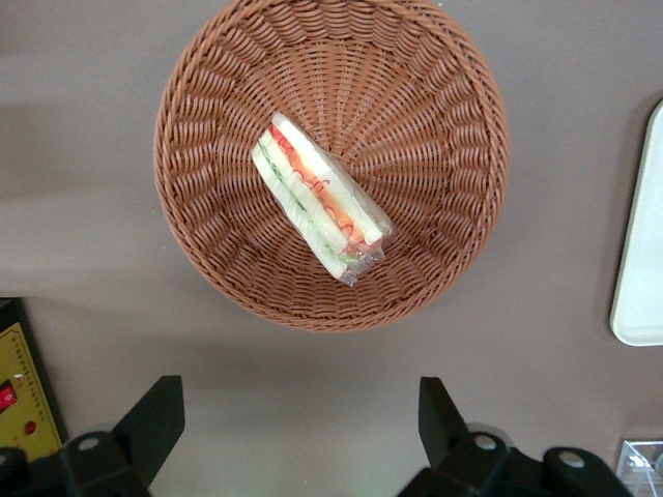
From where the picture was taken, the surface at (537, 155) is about 15 in away.
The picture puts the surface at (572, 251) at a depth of 16 in.
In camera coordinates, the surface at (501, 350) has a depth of 18 in.
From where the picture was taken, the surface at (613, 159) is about 15 in away.
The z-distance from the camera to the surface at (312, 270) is 16 in.
